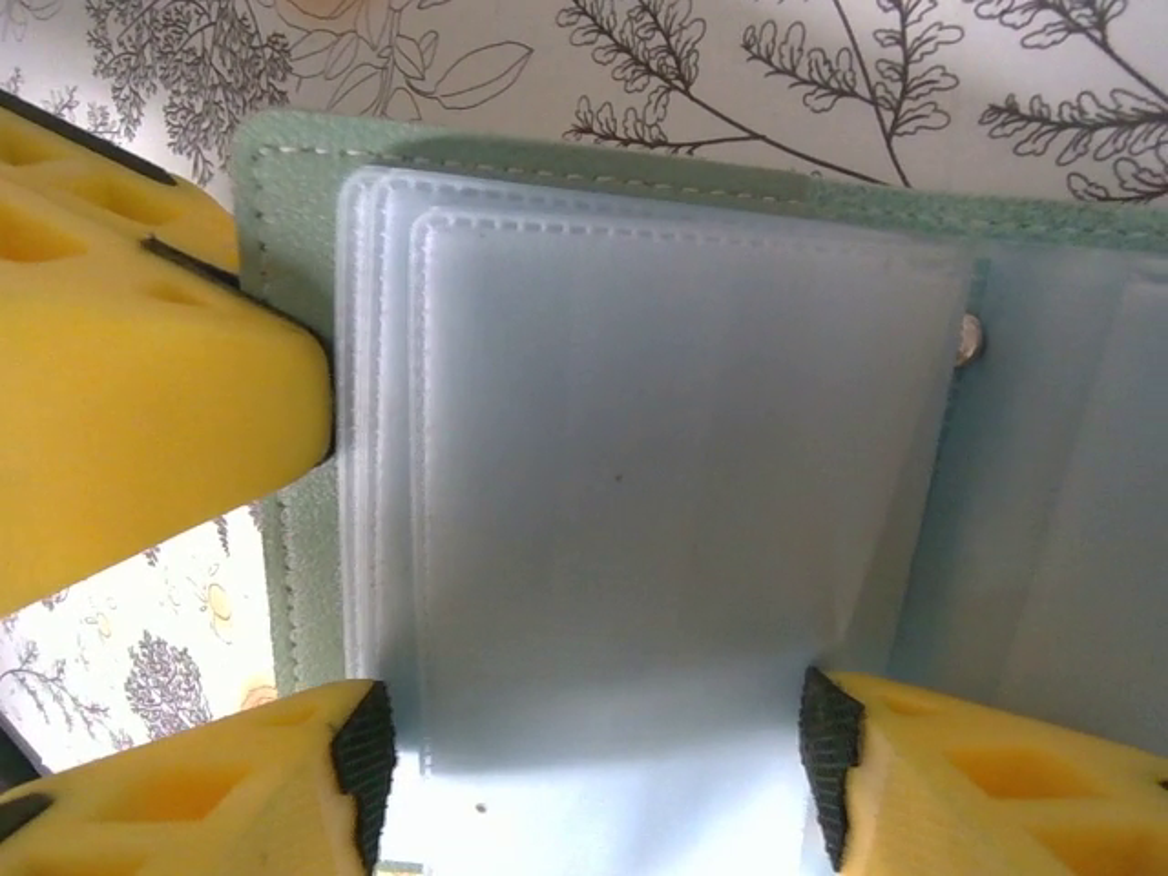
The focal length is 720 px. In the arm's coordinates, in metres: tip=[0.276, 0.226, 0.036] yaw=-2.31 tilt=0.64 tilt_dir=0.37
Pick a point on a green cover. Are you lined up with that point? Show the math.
Green cover: at (292, 201)
Where the gripper would land if it went straight down: (598, 709)
Error right in the picture ≈ -0.018 m
Error up in the picture ≈ 0.062 m
Picture right, in the arm's axes = (cos(yaw), sin(yaw)) = (cos(-2.31), sin(-2.31)) = (-0.674, -0.739)
Picture up, in the arm's axes = (-sin(yaw), cos(yaw)) = (0.739, -0.674)
Move = error right × picture right + error up × picture up = -0.018 × (-0.674, -0.739) + 0.062 × (0.739, -0.674) = (0.058, -0.028) m
Target = tip + move = (0.276, 0.226) + (0.058, -0.028) = (0.334, 0.198) m
Length of the move = √(0.058² + (-0.028)²) = 0.064 m
Lined up (within 0.02 m)? 0.064 ≥ 0.02, so no
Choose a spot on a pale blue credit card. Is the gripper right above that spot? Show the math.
Pale blue credit card: at (584, 813)
Where the gripper would land if it went straight down: (598, 709)
Error right in the picture ≈ -0.002 m
Error up in the picture ≈ -0.015 m
Picture right, in the arm's axes = (cos(yaw), sin(yaw)) = (cos(-2.31), sin(-2.31)) = (-0.674, -0.739)
Picture up, in the arm's axes = (-sin(yaw), cos(yaw)) = (0.739, -0.674)
Move = error right × picture right + error up × picture up = -0.002 × (-0.674, -0.739) + (-0.015) × (0.739, -0.674) = (-0.010, 0.012) m
Target = tip + move = (0.276, 0.226) + (-0.010, 0.012) = (0.266, 0.238) m
Length of the move = √((-0.010)² + 0.012²) = 0.016 m
Lined up (within 0.02 m)? 0.016 < 0.02, so yes
